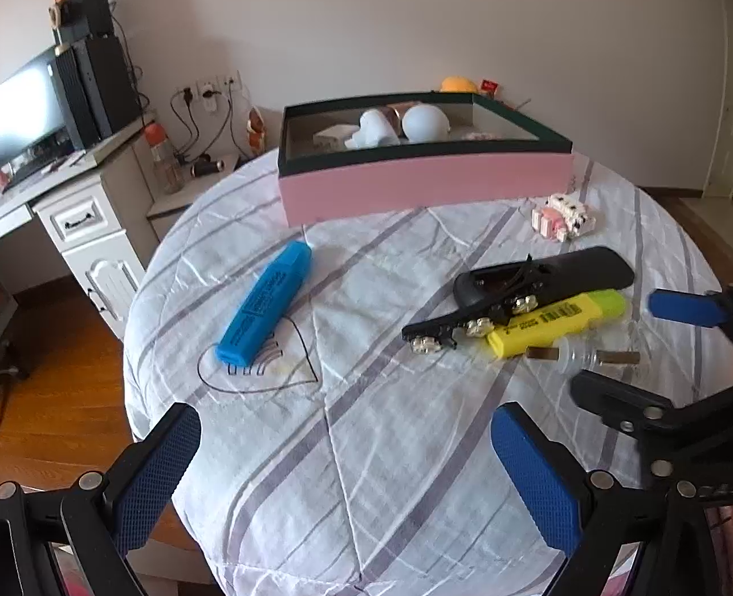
Range to the pink box seen at (425, 180)?
A) 16.6 centimeters
B) 28.0 centimeters
B)
What is the range offset of the spot at (510, 49) behind the spot at (48, 403)?
A) 12.7 centimeters
B) 22.2 centimeters
B)
The blue highlighter seen at (265, 303) is it farther from camera than the spot at (337, 219)?
A) No
B) Yes
A)
